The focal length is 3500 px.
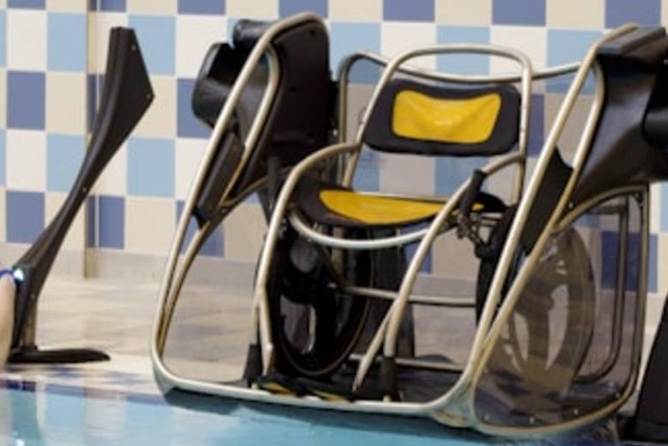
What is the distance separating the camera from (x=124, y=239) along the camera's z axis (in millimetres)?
12103

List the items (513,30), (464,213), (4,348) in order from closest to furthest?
(464,213) < (4,348) < (513,30)

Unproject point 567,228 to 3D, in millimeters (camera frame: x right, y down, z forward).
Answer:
(520, 12, 7813)

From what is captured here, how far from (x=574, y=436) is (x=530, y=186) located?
0.82 m

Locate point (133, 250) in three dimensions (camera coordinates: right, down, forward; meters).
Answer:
(-0.69, 0.09, 12.07)

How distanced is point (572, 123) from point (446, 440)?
3.02 feet

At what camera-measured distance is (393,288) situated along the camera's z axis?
8.74 m

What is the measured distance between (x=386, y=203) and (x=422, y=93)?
1.56 ft

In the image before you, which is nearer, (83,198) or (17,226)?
(83,198)

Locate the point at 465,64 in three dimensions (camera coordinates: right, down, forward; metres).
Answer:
(0.42, -0.50, 11.16)

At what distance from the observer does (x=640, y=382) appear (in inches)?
331

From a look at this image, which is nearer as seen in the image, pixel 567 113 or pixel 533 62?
pixel 567 113

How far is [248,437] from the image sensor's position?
8.47 m

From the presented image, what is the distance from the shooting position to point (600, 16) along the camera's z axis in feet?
35.7

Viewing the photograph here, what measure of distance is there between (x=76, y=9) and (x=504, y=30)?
1.74m

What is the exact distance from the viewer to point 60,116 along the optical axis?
39.8 ft

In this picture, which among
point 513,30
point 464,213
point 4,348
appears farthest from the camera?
point 513,30

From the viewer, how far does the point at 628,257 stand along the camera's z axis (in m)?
8.22

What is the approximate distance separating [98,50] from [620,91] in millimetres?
4465

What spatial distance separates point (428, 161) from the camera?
342 inches

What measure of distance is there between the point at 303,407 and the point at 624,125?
984 millimetres

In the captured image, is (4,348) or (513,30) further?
(513,30)

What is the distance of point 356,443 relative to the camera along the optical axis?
331 inches
